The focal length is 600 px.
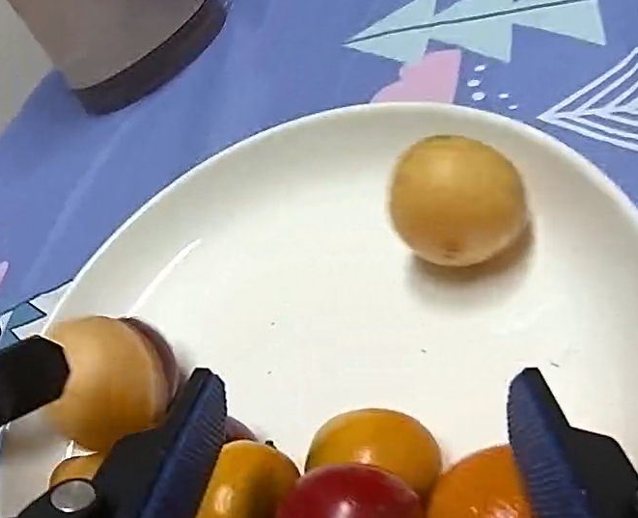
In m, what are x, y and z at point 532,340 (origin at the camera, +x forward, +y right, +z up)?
(0.181, 0.068, -0.027)

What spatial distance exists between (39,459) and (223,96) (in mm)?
266

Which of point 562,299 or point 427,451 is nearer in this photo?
point 427,451

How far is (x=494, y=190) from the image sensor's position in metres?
0.177

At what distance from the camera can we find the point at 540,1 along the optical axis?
31.0cm

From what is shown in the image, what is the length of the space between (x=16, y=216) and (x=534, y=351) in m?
0.411

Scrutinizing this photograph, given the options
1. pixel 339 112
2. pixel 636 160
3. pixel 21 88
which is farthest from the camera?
pixel 21 88

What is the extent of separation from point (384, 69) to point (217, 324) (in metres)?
0.178

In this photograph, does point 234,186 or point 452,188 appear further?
point 234,186

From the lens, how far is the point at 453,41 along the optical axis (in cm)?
31.8

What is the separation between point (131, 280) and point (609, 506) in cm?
23.7

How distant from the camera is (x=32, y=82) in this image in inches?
55.43

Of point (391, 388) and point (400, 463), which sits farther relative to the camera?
point (391, 388)

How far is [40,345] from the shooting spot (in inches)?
5.73

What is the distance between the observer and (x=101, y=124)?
470 millimetres

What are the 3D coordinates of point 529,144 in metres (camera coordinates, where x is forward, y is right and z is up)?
(0.193, 0.072, 0.040)

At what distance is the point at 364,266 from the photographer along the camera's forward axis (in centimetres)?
23.3

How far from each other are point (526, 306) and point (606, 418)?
1.95 inches

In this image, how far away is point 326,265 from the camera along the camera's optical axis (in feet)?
0.792

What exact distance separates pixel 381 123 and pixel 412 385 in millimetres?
108

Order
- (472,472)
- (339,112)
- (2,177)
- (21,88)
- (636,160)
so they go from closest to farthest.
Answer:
(472,472), (636,160), (339,112), (2,177), (21,88)

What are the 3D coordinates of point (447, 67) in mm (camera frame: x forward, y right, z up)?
(305, 69, 104)

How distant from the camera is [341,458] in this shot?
0.481 ft
